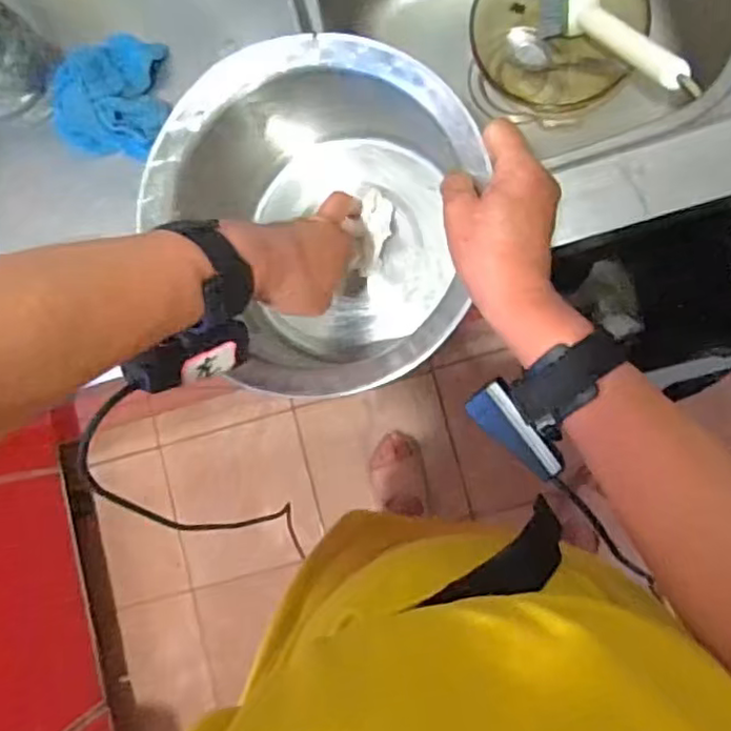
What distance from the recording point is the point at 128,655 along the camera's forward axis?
1388 millimetres

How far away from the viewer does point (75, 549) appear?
4.353 feet

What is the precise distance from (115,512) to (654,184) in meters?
1.21

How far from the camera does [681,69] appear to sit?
546 millimetres

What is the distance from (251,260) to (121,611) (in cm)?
121.3

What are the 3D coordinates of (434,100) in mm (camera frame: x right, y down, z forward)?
(47, -178, 437)

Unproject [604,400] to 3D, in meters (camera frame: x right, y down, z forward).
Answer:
(0.132, 0.018, 0.361)

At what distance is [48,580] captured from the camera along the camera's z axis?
1.29m

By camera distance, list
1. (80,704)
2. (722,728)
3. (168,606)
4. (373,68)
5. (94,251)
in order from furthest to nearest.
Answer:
(168,606) → (80,704) → (373,68) → (94,251) → (722,728)

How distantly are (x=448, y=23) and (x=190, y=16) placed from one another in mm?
279

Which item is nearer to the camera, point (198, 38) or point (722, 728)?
point (722, 728)

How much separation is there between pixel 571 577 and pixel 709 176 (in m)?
0.33

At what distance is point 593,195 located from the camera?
1.765ft

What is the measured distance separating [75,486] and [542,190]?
1.20 metres

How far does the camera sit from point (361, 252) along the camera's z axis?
56.5 centimetres

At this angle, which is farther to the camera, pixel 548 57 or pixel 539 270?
pixel 548 57

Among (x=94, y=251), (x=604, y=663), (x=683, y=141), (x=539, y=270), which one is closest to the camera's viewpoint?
(x=604, y=663)

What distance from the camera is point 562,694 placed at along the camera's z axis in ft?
0.87

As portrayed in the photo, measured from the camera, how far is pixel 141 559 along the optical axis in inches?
55.20

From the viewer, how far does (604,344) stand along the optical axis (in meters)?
0.78

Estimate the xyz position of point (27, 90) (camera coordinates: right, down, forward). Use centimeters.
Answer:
(-30.5, -25.2, 62.9)

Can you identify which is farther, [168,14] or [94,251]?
[168,14]

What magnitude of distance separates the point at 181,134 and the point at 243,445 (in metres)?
0.99
